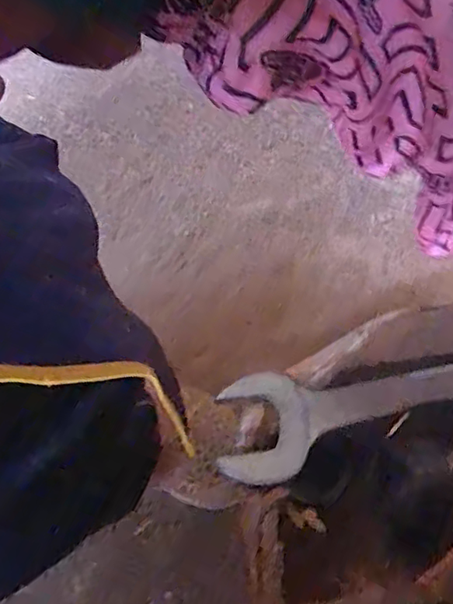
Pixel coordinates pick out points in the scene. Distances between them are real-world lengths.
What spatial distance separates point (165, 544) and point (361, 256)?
359mm

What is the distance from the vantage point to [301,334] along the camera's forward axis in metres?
0.59

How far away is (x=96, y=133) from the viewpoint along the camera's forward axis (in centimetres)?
85.4

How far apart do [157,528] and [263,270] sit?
297 millimetres

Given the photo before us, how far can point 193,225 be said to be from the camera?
0.72 meters

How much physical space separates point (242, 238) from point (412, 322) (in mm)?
264

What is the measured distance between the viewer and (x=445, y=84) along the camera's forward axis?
0.15 meters

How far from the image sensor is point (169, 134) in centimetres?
85.0

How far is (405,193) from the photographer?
2.190 ft

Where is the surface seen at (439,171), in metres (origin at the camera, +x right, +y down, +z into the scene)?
(0.076, -0.048, 0.171)

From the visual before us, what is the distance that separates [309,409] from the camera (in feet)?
1.54

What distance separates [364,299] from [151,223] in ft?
1.02

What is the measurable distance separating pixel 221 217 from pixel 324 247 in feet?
0.51

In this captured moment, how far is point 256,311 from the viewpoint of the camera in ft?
2.05

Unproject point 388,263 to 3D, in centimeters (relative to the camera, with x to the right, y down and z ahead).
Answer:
(19.8, -5.1, 60.7)

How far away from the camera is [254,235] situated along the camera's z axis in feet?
2.28

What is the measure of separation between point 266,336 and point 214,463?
0.18 meters

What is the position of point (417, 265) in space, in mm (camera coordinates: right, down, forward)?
(228, -48, 586)
